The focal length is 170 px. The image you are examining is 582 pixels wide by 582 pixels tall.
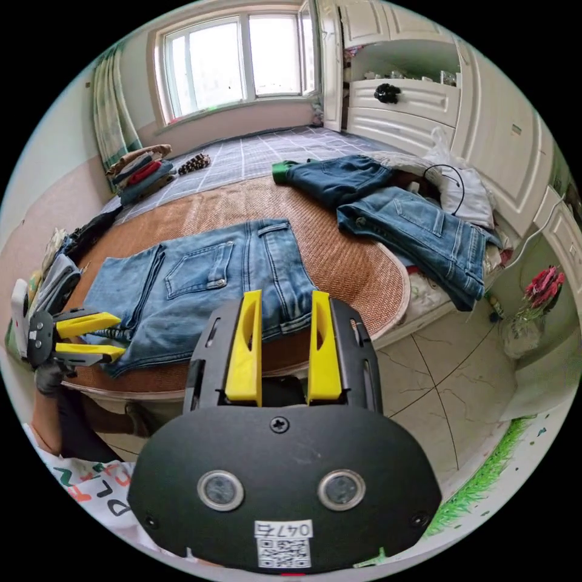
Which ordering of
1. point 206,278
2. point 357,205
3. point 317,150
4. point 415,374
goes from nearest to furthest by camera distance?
point 206,278
point 357,205
point 415,374
point 317,150

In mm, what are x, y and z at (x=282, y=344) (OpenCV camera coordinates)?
(-23, 95, 339)

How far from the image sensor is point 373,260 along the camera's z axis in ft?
1.420

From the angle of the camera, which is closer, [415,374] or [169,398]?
[169,398]

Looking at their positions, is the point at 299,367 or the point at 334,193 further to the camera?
the point at 334,193

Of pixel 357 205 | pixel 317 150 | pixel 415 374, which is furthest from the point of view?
pixel 317 150

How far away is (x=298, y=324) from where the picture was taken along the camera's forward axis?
327mm

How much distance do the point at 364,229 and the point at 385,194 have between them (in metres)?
0.283

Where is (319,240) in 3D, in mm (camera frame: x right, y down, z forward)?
(78, -168, 487)

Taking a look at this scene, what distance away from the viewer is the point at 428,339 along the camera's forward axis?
1.016m

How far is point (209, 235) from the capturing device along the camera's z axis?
50.3 cm

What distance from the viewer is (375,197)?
1.784ft

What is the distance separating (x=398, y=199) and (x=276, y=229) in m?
0.525

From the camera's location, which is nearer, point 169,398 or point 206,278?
point 169,398

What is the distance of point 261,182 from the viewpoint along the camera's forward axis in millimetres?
769

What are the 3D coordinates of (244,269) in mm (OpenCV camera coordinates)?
(-114, -65, 382)

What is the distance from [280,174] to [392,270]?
675 millimetres

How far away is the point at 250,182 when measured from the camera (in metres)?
0.787

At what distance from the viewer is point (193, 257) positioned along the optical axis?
44.6 centimetres

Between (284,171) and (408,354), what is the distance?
133.1cm

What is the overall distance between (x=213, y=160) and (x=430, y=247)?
1.869 metres

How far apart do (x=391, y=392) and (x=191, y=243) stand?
1.291m

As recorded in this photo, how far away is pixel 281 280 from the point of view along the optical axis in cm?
35.9
